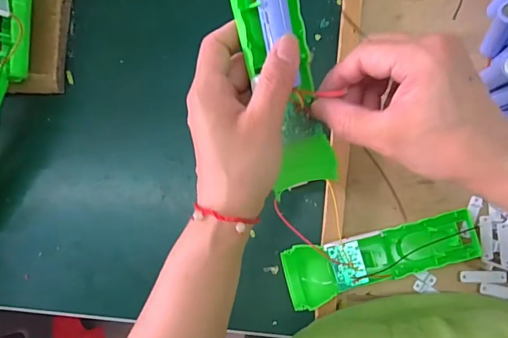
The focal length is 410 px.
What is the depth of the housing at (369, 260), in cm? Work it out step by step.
Endpoints: (285, 282), (476, 231)
Real size ≈ 16.9 cm
Apparent size = √((476 - 285)² + (282 - 231)²) = 198 px
Depth = focal length · real size / apparent size = 410 · 16.9 / 198 = 35.0 cm
